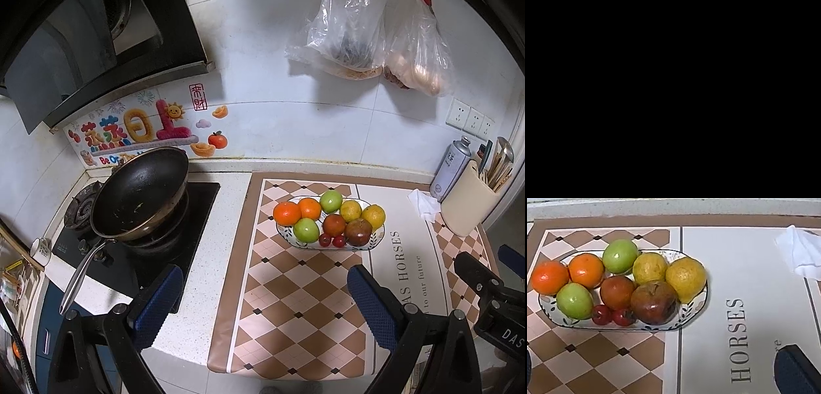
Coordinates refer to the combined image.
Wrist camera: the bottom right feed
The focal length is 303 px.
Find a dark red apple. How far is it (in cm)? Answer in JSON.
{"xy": [653, 302], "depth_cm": 41.1}
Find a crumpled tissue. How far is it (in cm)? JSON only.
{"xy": [804, 251], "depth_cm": 51.1}
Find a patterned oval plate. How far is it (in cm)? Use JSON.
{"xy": [694, 310], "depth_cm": 44.1}
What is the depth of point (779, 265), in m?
0.51
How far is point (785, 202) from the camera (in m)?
0.57
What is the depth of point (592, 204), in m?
0.61
